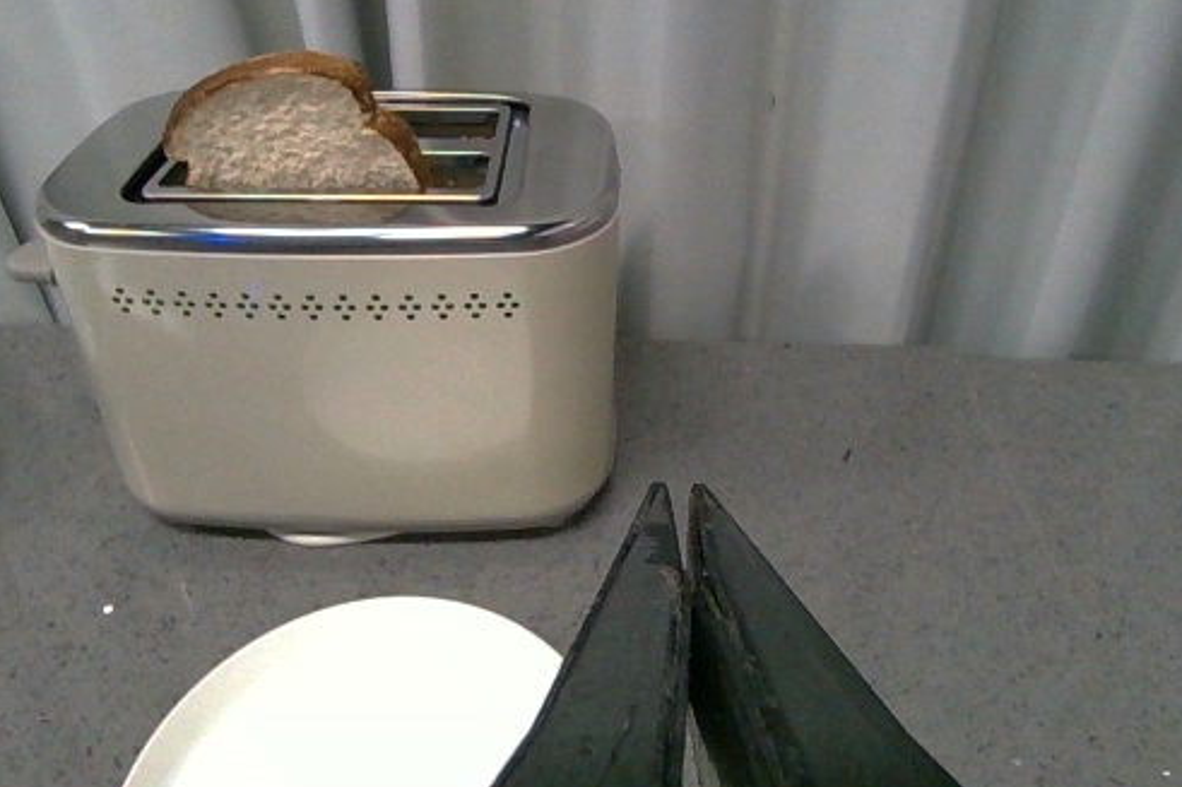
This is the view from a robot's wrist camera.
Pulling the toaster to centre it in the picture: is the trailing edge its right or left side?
Left.
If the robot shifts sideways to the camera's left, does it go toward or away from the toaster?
Toward.
